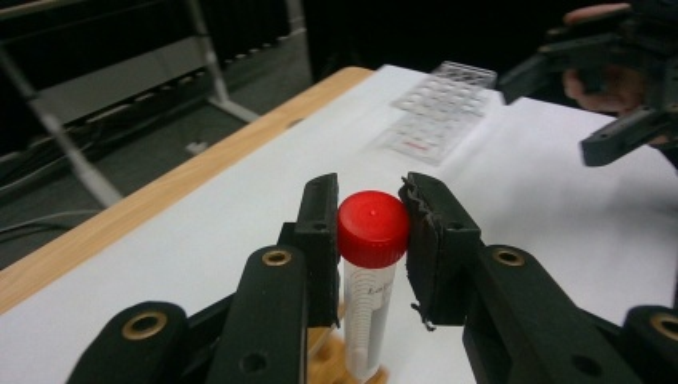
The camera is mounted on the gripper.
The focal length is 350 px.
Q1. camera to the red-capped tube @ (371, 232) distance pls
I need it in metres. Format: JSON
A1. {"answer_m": 0.086}

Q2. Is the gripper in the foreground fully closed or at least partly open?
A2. Partly open

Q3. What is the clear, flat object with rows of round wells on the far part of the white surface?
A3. It is a clear plastic well plate.

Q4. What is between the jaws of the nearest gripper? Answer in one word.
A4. Tube

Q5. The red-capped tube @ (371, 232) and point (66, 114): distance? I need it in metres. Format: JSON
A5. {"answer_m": 1.784}

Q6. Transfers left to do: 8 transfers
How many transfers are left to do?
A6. 8 transfers

